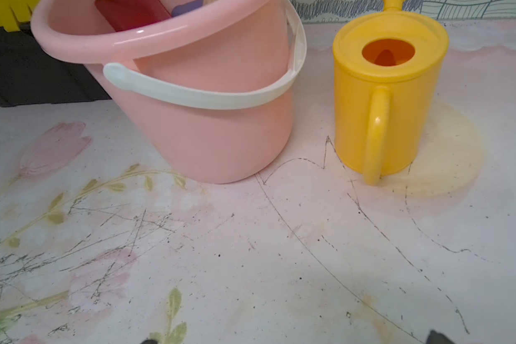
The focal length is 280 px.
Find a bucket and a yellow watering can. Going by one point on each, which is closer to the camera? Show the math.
Bucket: at (198, 75), depth: about 20.1 cm
Yellow watering can: at (390, 47), depth: about 24.4 cm
Compare the depths: 20.1 < 24.4
Closer to the camera: bucket
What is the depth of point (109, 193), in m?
0.355
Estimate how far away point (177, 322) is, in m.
0.254
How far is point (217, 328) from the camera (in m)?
0.246
